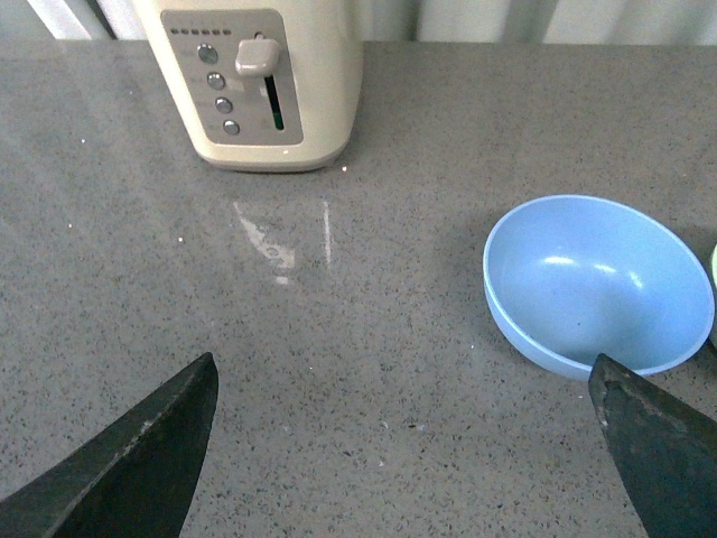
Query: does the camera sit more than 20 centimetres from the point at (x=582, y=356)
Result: Yes.
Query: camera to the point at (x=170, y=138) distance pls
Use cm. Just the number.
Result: 47
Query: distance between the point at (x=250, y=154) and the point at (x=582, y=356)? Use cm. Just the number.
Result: 30
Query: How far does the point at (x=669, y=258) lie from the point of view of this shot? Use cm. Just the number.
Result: 28
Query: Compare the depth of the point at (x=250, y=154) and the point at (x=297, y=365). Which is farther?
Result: point at (x=250, y=154)
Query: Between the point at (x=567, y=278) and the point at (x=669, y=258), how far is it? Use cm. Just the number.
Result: 6
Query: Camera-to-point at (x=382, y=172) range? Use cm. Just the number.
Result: 42
